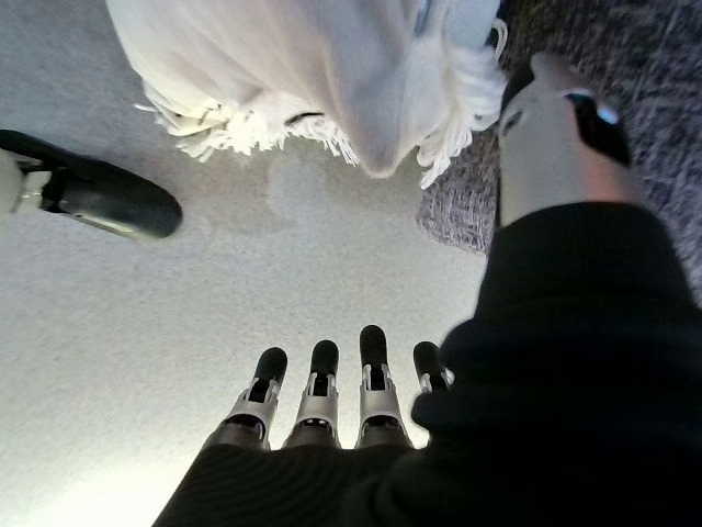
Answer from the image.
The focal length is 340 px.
Would you say point (x=165, y=235) or point (x=188, y=453) is farther from the camera?
=> Point (x=188, y=453)
Assess if point (x=124, y=226) is at a larger distance from the camera than point (x=465, y=258). Return a boolean.
=> False
Point (x=165, y=235) is how far from point (x=120, y=191)?
=> 6.1 cm
Camera distance of point (x=44, y=211)?
=> 34.5 cm
what is distance between point (x=124, y=226) and point (x=18, y=215)
=> 10.0 cm
How far does point (x=44, y=211) sit from point (x=188, y=453)?
=> 35.4 cm
What is the distance between the camera and point (x=18, y=215)?
=> 33.9 cm
